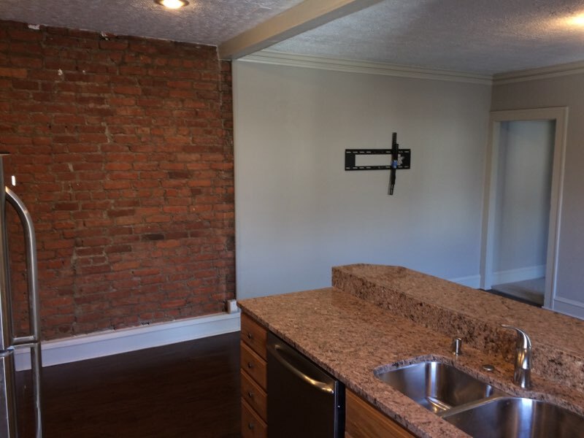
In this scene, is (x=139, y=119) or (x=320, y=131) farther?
(x=320, y=131)

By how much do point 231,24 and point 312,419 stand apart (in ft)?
8.56

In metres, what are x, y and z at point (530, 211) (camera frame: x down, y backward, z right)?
(-0.10, -6.35, 3.02)

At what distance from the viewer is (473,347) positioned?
1.99 meters

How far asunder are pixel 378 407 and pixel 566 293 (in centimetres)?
439

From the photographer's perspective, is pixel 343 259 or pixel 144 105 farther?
pixel 343 259

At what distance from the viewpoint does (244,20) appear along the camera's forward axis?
329 centimetres

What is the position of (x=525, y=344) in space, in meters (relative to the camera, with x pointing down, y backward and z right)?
(0.41, -1.66, 0.77)

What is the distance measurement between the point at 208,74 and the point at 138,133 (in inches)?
30.4

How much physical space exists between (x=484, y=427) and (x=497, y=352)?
1.18 ft

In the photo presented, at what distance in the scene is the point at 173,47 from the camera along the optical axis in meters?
4.00

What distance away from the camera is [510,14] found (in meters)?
3.23

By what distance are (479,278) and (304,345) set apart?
15.3 feet

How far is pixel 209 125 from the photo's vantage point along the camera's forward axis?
4234 mm

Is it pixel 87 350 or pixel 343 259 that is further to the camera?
pixel 343 259

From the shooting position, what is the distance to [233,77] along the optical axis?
4.26 metres

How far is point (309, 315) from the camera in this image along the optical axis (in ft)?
7.81

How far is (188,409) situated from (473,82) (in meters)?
4.61

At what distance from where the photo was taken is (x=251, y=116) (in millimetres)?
4379

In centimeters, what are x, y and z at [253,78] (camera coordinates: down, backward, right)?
(-122, -436, -33)

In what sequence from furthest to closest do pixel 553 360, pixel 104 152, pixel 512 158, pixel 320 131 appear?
pixel 512 158, pixel 320 131, pixel 104 152, pixel 553 360

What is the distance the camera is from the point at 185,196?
13.7 ft

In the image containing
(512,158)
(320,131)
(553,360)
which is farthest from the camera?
(512,158)
